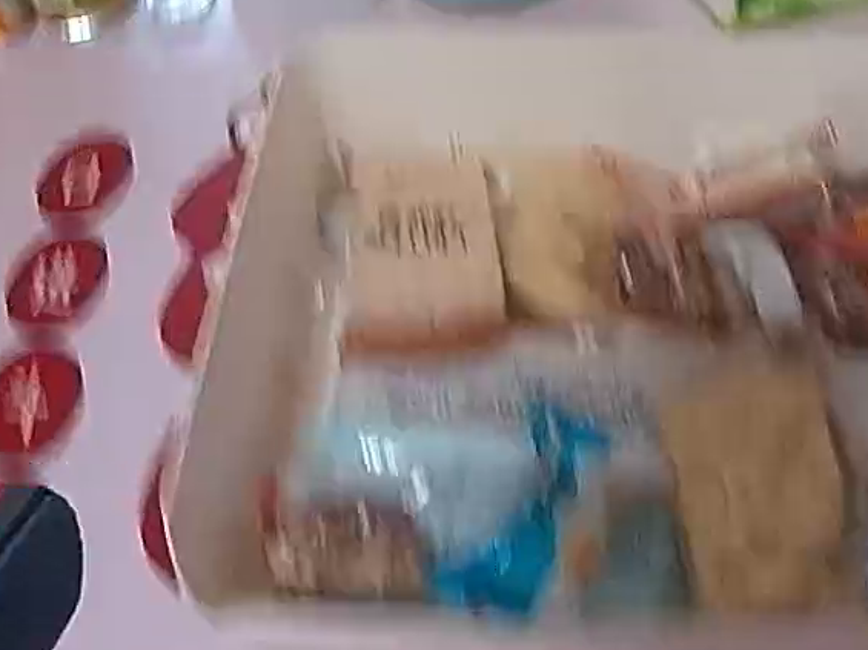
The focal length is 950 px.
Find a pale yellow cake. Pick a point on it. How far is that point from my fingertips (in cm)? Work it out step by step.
Where the fingertips would meet: pixel (463, 473), depth ≈ 13.1 cm
Pale yellow cake: pixel (559, 237), depth ≈ 39.2 cm
Ahead = object depth - fingertip depth = 39.2 - 13.1 = 26.1 cm
Right of the fingertips ≈ 3.9 cm
Down from the fingertips ≈ -3.1 cm
Distance = sqrt(ahead^2 + right^2 + down^2) = sqrt(26.1^2 + 3.9^2 + (-3.1)^2) = 26.6 cm
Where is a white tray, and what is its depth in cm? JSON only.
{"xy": [627, 86], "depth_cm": 40.4}
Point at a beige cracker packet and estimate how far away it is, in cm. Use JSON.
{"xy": [420, 240], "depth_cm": 38.5}
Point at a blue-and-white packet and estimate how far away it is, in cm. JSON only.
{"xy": [520, 524], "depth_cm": 29.8}
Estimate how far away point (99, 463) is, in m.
0.372
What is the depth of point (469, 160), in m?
0.436
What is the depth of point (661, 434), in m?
0.314
